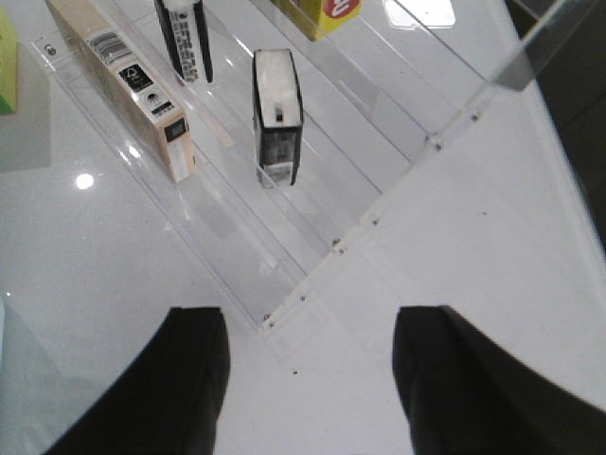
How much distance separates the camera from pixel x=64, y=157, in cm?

Approximately 39.6 cm.

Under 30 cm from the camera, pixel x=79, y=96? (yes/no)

No.

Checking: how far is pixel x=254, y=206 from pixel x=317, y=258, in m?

I'd say 0.071 m.

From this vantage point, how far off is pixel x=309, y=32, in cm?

Somewhere near 28.7 cm.

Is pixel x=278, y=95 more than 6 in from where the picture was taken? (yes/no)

Yes.

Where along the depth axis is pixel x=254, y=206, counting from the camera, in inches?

That's 15.7 in.

